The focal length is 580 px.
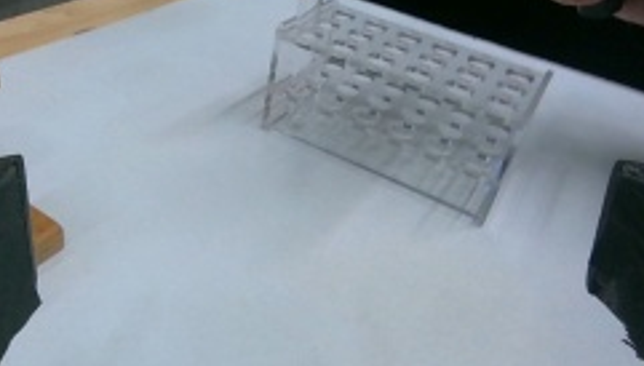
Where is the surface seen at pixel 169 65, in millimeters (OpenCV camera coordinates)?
(-119, -92, 437)

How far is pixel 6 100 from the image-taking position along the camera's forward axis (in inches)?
14.14

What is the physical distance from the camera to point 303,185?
1.148 feet

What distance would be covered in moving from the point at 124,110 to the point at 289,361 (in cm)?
21.3

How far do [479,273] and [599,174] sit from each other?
0.539ft

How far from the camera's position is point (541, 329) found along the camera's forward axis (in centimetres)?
29.5

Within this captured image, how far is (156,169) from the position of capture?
0.332 m

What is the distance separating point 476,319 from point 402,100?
0.413 ft

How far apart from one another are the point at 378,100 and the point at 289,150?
6.7cm

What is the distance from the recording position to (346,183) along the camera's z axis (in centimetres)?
36.0

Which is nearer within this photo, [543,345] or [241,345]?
[241,345]

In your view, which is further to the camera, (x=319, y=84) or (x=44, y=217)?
(x=319, y=84)

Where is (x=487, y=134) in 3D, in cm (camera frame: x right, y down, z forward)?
(8.8, -2.6, 32.5)

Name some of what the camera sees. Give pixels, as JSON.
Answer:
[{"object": "clear rack", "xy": [407, 105]}]

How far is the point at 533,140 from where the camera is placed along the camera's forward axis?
17.72 inches

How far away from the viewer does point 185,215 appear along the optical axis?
1.006ft

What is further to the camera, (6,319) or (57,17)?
(57,17)

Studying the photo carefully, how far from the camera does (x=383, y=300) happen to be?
0.288 meters
